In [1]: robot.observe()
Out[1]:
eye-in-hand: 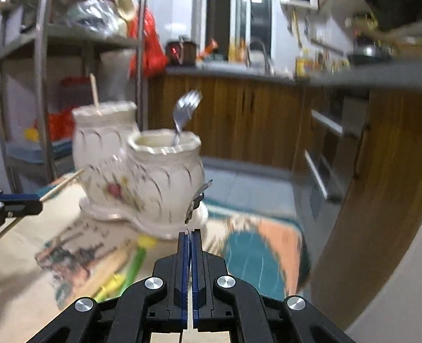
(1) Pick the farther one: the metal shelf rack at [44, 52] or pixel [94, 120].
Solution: the metal shelf rack at [44, 52]
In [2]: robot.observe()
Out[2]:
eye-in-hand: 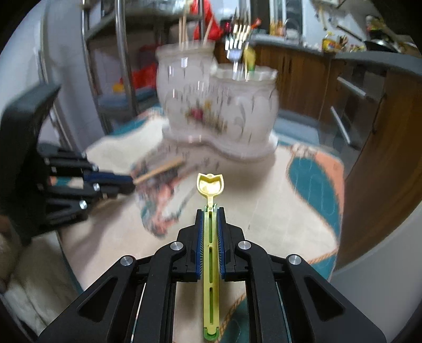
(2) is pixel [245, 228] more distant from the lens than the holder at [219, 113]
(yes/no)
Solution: no
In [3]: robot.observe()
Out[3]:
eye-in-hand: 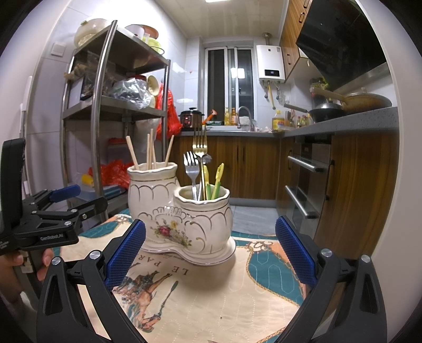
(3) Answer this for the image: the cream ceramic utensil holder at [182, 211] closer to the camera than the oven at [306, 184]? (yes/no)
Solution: yes
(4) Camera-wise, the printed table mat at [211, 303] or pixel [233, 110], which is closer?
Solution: the printed table mat at [211, 303]
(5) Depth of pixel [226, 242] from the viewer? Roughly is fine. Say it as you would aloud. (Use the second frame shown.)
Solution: eight centimetres
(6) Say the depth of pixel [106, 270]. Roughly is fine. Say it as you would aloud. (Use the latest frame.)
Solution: five centimetres
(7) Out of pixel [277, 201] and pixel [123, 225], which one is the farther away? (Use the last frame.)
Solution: pixel [277, 201]
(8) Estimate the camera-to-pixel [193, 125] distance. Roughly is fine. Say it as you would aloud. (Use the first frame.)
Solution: one hundred seventy-one centimetres
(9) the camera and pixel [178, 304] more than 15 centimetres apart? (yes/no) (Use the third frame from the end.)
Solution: no
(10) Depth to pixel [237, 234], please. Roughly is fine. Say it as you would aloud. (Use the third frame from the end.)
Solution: twenty-eight centimetres
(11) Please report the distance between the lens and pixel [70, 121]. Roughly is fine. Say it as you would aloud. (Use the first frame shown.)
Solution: sixty-eight centimetres
